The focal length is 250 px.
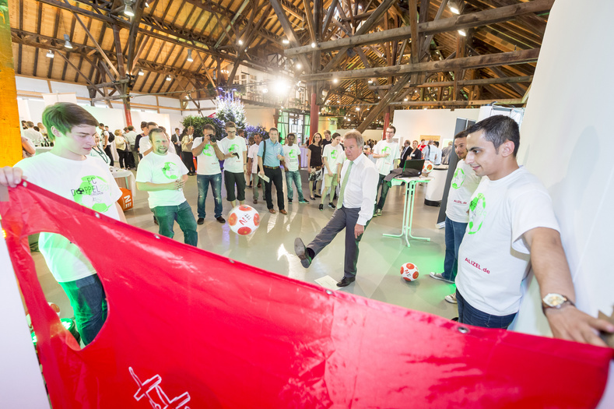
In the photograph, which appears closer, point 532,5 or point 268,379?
point 268,379

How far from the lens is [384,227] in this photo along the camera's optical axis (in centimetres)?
528

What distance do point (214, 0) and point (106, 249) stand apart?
1861 cm

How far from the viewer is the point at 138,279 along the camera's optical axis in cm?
107

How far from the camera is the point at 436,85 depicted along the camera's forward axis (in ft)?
44.7

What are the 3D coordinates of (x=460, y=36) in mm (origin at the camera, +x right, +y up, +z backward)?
(5786, 6344, -9375)

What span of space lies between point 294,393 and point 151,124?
4.86 meters

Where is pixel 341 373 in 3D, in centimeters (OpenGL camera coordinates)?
(11, -55, -80)

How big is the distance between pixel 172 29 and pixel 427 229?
1807 centimetres

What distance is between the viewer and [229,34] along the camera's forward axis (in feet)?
54.9

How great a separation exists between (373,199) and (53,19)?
20.3 m

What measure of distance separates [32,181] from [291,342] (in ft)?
5.33

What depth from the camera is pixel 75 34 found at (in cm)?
1464

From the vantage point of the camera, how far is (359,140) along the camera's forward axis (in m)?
2.87

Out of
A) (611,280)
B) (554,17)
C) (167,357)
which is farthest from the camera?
(554,17)

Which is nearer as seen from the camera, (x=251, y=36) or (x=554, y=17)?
(x=554, y=17)

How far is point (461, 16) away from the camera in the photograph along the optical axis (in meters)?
5.91

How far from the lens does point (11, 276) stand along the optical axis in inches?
44.0

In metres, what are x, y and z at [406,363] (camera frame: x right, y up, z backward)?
(0.29, -0.46, -0.71)

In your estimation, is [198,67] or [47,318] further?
[198,67]

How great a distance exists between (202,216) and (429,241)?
4565mm

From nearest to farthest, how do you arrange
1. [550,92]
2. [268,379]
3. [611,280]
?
[611,280]
[268,379]
[550,92]

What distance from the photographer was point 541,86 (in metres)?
2.62
